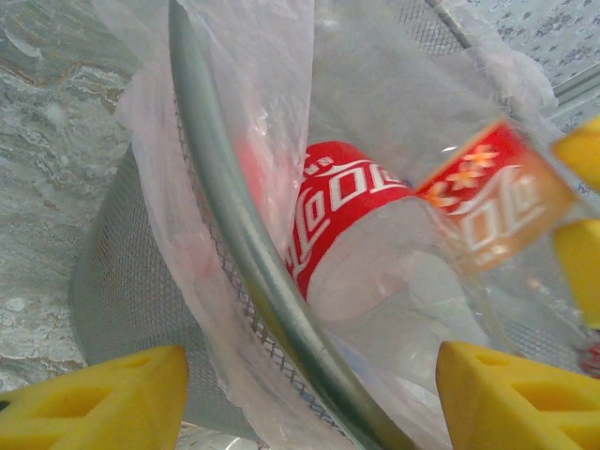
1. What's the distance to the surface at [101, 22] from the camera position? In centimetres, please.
39.4 cm
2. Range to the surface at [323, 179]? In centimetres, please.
13.0 cm
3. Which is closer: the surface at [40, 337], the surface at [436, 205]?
the surface at [436, 205]
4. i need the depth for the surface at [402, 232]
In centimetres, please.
12.0 cm
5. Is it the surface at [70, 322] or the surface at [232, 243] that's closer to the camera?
the surface at [232, 243]
